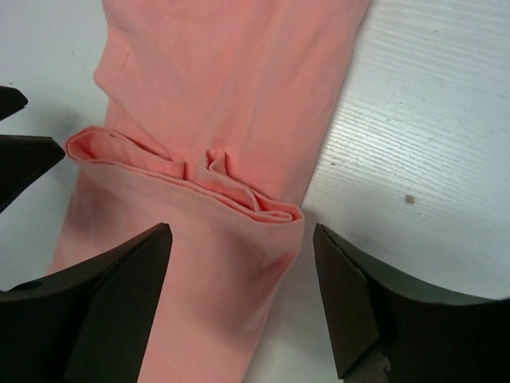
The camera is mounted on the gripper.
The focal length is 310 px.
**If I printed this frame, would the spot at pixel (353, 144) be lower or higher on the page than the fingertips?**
higher

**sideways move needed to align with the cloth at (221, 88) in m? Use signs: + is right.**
-0.019

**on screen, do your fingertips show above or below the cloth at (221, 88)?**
below

